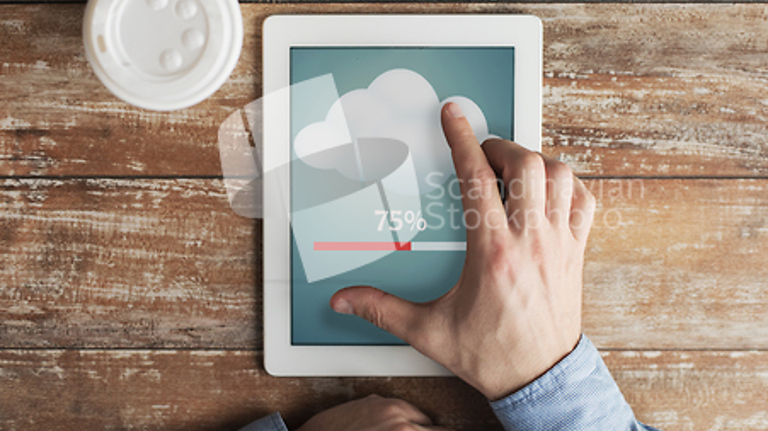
The white plastic cup lid — depth? Report lengths in millimetres. No need to be exact. Reply in plain English.
It's about 346 mm away.

Say the depth of the shirt cuff near (569, 406). Report lengths in millimetres. No need to be exact. Reply in plain English.
Its depth is about 343 mm.

Measure how far the tablet computer near (375, 169) and the shirt cuff near (569, 406) are from each other. Report lengths in millimetres. No need to be exact. Reply in plain English.
Roughly 187 mm.

How far does the tablet computer lie from the point of view of this shot? Report lengths in millimetres. No need to be exact. Reply in plain English.
The depth is 388 mm.

distance from camera to the point at (111, 321)? Report lengths in millimetres. No need to be exact. Reply in plain English.
395 mm or so.

depth of the point at (149, 5)
Report lengths in millimetres. No need to be exact. Reply in plain English.
The point at (149, 5) sits about 346 mm away.

